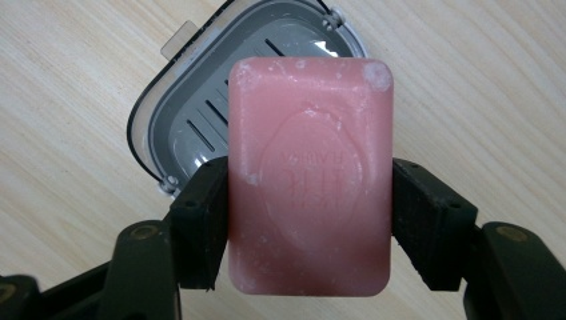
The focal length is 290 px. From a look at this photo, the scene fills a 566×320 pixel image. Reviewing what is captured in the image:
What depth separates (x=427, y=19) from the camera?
7.52 inches

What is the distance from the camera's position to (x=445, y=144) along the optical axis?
20.3cm

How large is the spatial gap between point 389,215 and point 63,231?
0.783ft

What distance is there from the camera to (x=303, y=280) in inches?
3.47

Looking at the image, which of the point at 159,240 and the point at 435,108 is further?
the point at 435,108

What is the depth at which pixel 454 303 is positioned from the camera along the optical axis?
0.221m

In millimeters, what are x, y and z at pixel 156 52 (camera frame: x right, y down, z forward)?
(-86, -73, 197)

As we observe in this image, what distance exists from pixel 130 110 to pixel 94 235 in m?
0.100

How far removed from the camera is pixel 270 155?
0.280 feet

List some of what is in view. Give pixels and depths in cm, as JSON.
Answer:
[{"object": "grey slotted soap dish", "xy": [194, 120], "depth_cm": 17.6}]

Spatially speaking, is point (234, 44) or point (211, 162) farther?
point (234, 44)

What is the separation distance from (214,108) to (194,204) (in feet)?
0.367

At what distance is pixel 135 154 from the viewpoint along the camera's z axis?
0.522 ft

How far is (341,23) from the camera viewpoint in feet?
0.482

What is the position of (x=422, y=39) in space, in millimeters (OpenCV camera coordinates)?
(94, -81, 193)

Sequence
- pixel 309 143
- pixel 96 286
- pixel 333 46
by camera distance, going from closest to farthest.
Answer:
pixel 96 286 → pixel 309 143 → pixel 333 46

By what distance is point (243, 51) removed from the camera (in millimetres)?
171

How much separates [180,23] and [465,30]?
0.623ft
